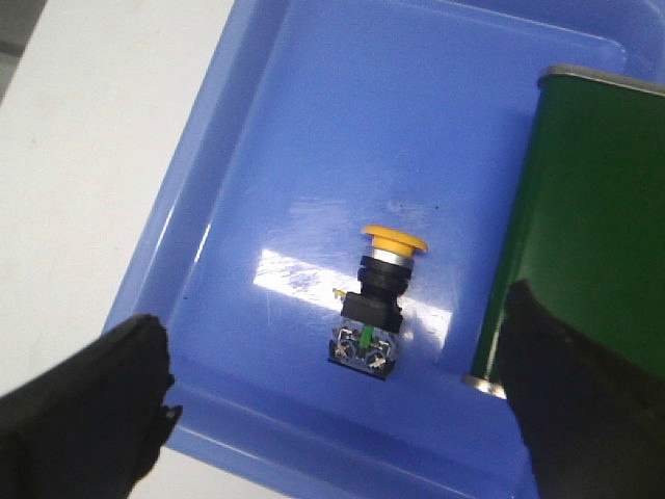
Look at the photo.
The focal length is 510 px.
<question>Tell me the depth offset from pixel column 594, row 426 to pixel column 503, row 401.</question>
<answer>0.207 m.</answer>
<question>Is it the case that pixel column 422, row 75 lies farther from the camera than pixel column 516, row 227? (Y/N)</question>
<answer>Y.</answer>
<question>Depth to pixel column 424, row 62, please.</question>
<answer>0.326 m.</answer>
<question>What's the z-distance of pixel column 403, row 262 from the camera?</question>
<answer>0.272 m.</answer>
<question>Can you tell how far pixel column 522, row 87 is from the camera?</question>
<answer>0.315 m.</answer>
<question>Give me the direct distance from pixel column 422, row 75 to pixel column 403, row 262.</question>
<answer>0.128 m.</answer>
